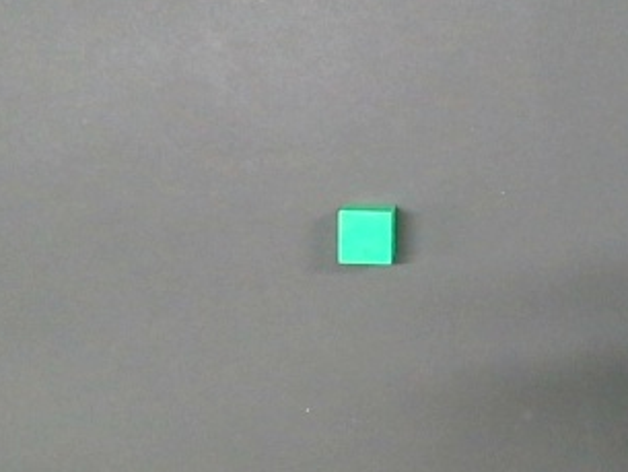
Checking: how far is the green cube at pixel (367, 236) from my camera right now?
Roughly 21.2in.
Determine whether pixel (320, 104) is positioned at a distance of less than 10in from the camera.
No.
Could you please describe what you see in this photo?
A single bright green cube sits near the middle of a plain grey surface, seen from above. Soft shadows fall beside it, and there are a few tiny pale specks on the otherwise empty surface.
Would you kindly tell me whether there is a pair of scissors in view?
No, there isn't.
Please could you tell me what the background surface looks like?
It is a plain, mostly smooth grey surface.
